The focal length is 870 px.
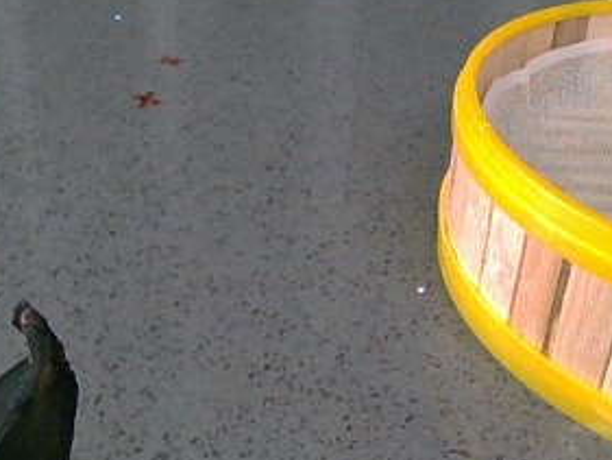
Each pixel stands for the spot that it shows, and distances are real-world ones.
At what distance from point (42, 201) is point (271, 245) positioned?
0.097 meters

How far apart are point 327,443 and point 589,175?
0.490 ft

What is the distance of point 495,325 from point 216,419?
0.092m

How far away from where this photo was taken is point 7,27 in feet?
1.678

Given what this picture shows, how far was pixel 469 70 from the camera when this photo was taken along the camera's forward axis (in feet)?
1.017

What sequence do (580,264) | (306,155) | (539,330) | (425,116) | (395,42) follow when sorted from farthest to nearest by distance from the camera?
1. (395,42)
2. (425,116)
3. (306,155)
4. (539,330)
5. (580,264)

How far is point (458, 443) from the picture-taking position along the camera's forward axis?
253mm

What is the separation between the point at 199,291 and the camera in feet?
1.014

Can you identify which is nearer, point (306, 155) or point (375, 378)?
point (375, 378)

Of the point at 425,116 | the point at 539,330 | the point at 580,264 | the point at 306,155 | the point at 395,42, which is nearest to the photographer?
the point at 580,264

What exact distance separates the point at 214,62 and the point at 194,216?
0.154 m

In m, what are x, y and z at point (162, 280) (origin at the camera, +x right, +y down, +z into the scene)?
(-0.051, 0.018, 0.314)

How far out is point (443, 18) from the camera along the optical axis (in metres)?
0.541

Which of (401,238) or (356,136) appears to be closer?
(401,238)

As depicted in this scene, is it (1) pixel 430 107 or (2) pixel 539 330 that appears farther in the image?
(1) pixel 430 107

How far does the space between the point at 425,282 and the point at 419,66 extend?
0.193 meters

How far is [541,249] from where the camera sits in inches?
9.85

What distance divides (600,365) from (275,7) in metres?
0.369

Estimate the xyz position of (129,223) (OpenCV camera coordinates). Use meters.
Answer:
(-0.068, -0.003, 0.344)

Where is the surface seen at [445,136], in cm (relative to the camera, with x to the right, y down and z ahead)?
(6.6, -4.4, 40.7)

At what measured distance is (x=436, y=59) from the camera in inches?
19.05

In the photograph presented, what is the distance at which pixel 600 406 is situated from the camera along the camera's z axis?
0.251 meters

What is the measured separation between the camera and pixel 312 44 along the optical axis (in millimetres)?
499
